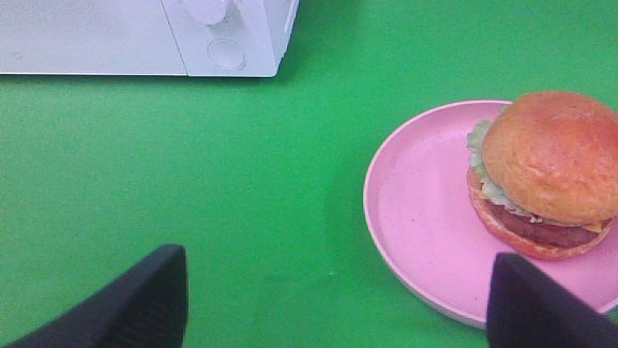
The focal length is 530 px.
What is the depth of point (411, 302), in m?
0.380
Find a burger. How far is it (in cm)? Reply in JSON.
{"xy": [555, 166], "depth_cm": 34.8}
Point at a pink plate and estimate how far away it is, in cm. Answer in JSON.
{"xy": [430, 235], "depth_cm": 41.2}
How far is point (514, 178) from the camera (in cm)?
36.0
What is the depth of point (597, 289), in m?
0.371
